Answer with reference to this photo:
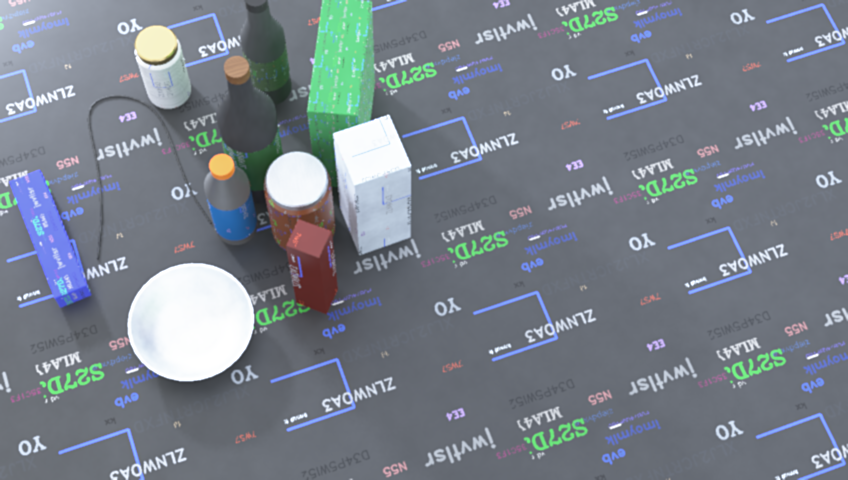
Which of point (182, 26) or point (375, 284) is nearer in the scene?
point (375, 284)

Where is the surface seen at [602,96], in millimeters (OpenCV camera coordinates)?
(255, -205, 2101)

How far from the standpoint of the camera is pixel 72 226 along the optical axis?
2.01 metres

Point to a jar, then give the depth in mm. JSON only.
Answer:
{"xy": [162, 66], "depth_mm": 1981}

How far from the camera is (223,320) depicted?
195.0 centimetres

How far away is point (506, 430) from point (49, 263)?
25.23 inches

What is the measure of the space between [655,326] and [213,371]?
0.58 m

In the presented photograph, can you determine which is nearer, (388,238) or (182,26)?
(388,238)

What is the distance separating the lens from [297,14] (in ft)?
7.06

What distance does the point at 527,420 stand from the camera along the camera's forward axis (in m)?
1.90

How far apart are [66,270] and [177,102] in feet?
0.96

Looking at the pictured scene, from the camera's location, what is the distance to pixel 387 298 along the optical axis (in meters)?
1.97

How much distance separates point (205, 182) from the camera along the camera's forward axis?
1889 mm

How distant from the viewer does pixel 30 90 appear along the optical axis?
2.09 metres

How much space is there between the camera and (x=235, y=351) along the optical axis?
6.281 feet

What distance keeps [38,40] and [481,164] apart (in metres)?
0.67

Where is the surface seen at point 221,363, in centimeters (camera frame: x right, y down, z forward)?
(-26.3, 16.0, 191.1)
